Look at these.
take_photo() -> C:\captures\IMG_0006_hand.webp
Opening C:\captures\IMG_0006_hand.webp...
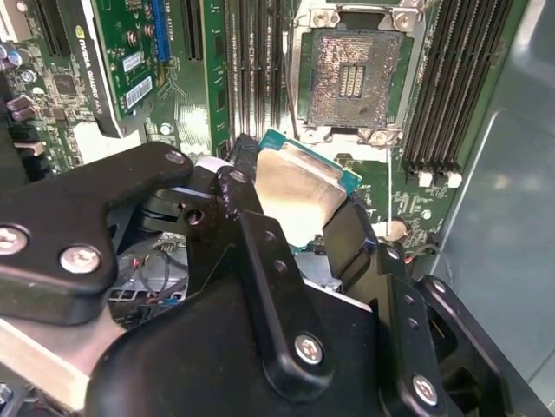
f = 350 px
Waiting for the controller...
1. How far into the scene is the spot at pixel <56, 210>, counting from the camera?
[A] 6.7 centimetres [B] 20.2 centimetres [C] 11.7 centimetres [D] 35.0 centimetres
A
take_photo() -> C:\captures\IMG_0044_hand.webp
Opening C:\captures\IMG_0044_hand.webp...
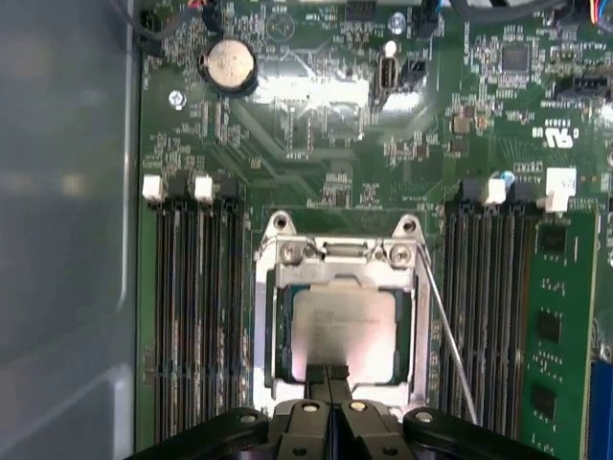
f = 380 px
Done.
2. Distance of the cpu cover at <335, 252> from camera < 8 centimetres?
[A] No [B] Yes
A
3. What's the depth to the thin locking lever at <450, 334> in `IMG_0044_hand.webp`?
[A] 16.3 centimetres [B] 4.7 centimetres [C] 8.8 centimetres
A
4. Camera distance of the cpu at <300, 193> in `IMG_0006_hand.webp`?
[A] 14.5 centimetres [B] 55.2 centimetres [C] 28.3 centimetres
A
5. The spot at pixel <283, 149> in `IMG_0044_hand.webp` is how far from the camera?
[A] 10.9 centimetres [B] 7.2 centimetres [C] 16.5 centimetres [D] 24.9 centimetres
C
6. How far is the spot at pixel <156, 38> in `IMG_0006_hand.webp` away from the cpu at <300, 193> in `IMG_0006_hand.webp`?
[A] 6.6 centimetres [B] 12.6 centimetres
B
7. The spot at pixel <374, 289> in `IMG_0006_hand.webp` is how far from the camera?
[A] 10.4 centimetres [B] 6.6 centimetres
A
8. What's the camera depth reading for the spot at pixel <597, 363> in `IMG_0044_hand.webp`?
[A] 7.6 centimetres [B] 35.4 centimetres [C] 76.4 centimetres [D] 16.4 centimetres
D
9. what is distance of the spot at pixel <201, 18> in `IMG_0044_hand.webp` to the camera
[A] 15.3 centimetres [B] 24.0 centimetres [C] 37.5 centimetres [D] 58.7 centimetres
A
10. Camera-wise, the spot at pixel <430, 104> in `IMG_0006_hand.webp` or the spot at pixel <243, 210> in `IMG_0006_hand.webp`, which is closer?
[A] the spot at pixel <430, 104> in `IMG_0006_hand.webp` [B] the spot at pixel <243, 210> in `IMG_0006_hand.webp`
B
